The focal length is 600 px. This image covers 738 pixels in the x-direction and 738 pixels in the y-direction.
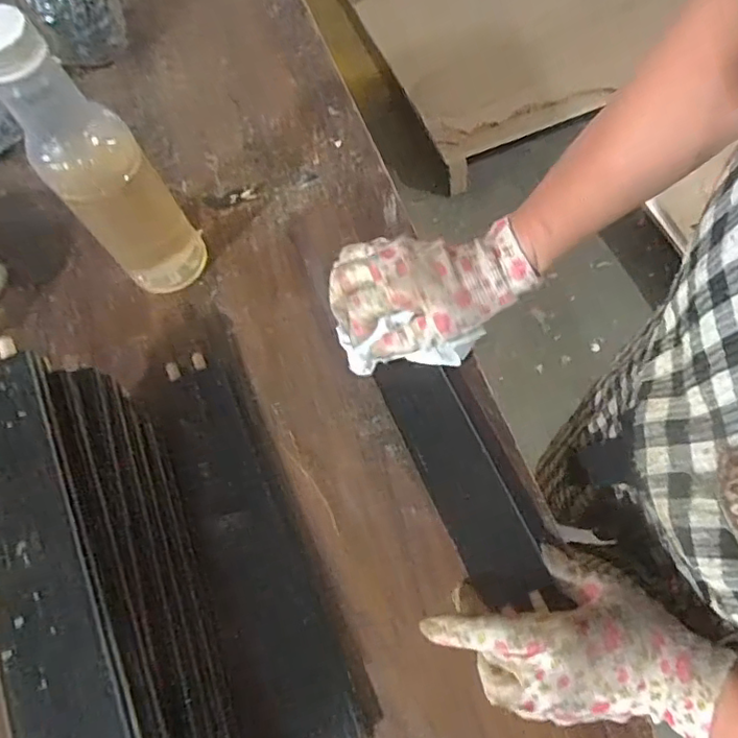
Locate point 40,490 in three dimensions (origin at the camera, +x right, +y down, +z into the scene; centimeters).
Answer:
(-18.0, 6.9, 36.5)

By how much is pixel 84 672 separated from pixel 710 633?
35.8 centimetres

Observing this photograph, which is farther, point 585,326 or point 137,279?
point 585,326

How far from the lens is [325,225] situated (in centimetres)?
54.3

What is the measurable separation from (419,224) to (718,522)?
1.326m

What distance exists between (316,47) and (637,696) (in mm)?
637

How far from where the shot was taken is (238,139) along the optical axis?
599 mm

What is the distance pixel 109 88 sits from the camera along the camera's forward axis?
0.646 metres

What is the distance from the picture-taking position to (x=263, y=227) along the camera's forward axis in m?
0.550

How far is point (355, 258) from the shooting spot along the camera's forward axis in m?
0.438

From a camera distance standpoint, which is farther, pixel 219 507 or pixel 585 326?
pixel 585 326

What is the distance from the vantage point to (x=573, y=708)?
31.2 cm

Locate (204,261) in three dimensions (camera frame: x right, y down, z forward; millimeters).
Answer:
(-134, -89, 537)

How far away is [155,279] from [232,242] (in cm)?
6.9

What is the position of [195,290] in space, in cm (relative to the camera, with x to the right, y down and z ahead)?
(-13.9, -6.3, 52.8)

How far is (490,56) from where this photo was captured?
1.561 meters

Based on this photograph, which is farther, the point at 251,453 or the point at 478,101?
the point at 478,101

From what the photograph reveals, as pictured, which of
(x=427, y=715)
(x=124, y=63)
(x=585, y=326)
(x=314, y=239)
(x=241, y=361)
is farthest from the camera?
(x=585, y=326)

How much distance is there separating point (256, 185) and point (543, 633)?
44.6 cm

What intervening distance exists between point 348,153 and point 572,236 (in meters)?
0.256

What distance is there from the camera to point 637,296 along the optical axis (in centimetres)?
130.0

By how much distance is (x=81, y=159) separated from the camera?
1.404 ft

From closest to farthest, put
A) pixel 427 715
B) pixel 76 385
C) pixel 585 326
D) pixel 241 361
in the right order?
pixel 427 715, pixel 76 385, pixel 241 361, pixel 585 326
